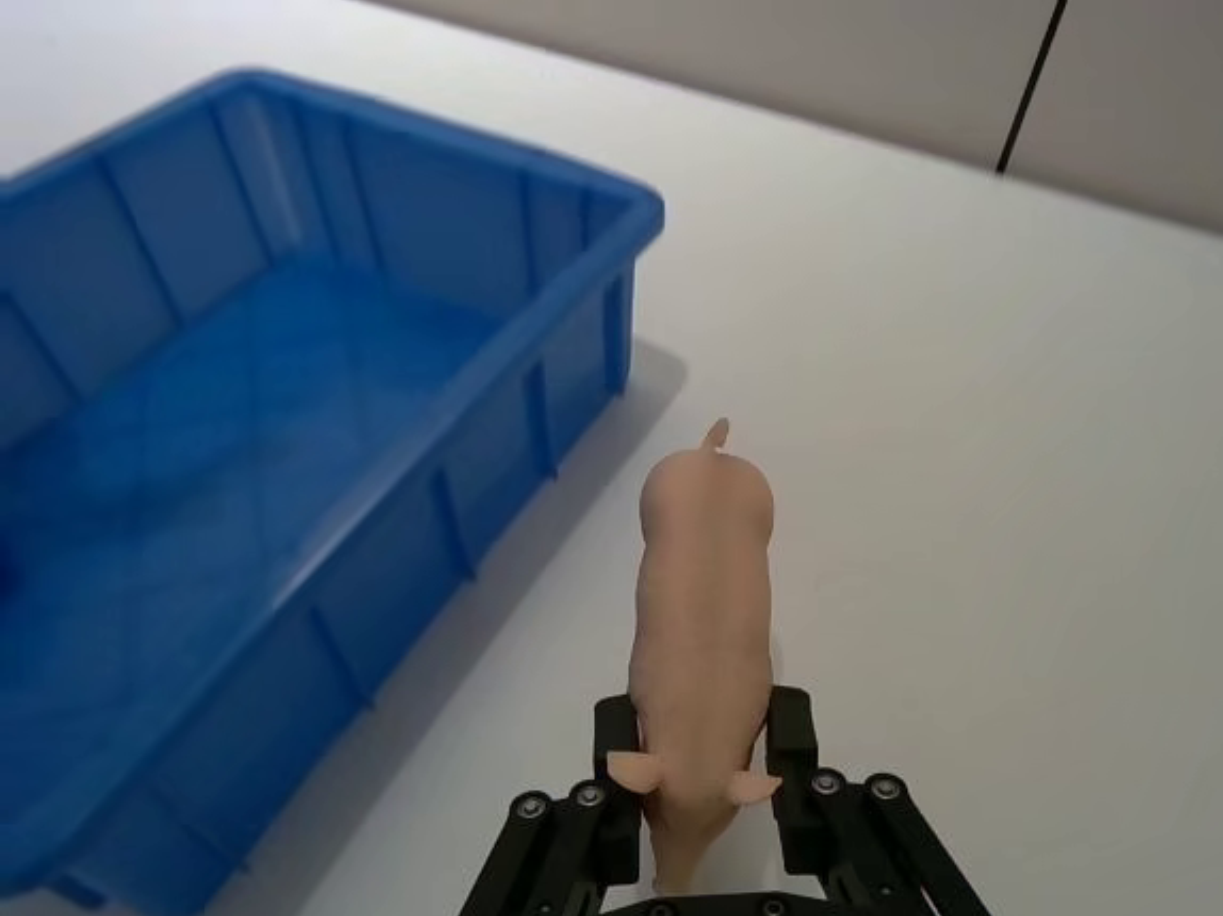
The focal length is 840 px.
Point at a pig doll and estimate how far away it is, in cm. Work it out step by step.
Location: (704, 597)
Edges: (631, 658), (769, 655)
Size in the image = √((769 - 631)² + (658 - 655)²) = 138 px
Physical size ≈ 2.8 cm
Depth = focal length × physical size / size in the image = 840 × 2.8 / 138 = 17.0 cm
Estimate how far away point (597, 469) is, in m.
0.28
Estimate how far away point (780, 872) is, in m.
0.20
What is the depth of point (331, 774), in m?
0.21
